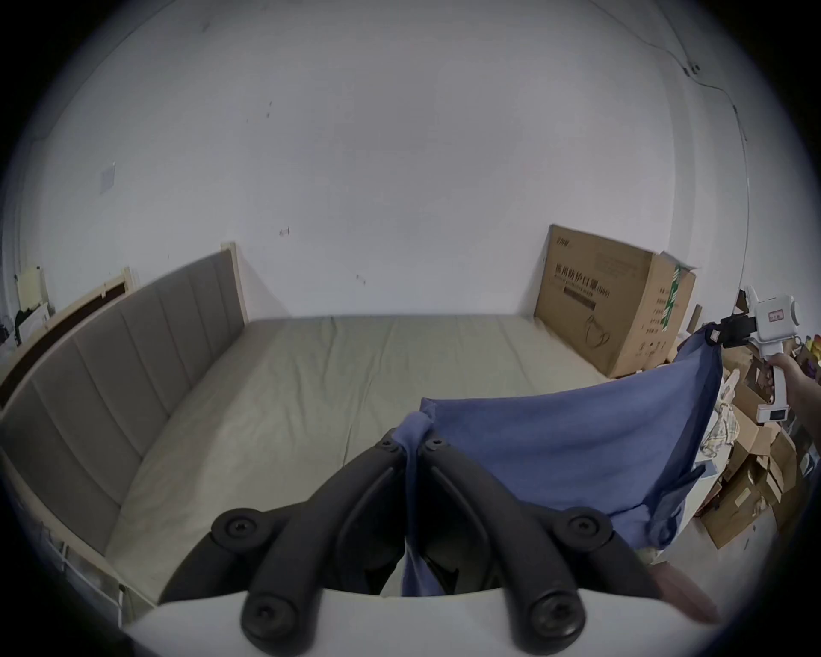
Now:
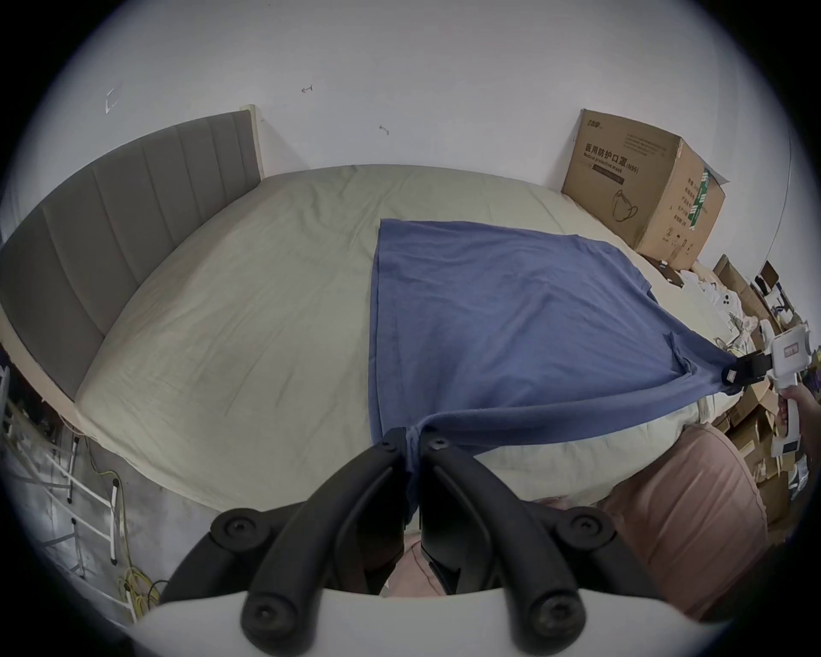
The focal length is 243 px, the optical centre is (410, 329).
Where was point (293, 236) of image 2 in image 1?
[285, 451]
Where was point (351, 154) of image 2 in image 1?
[330, 303]
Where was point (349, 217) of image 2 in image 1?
[333, 424]
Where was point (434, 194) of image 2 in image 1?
[411, 376]
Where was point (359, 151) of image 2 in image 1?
[338, 301]
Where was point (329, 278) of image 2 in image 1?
hidden
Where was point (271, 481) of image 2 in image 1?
out of view
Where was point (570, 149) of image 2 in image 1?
[540, 271]
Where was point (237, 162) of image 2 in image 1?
[219, 313]
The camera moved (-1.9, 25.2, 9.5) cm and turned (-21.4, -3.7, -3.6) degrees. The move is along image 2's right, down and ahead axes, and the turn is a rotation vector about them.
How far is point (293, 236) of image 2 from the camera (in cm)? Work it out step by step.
Same point in image 1: (285, 451)
Lens distortion: too large to triangulate
Depth ~ 42.7 cm
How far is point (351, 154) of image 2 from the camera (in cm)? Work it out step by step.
Same point in image 1: (330, 303)
Lens distortion: too large to triangulate
Depth ~ 88.3 cm
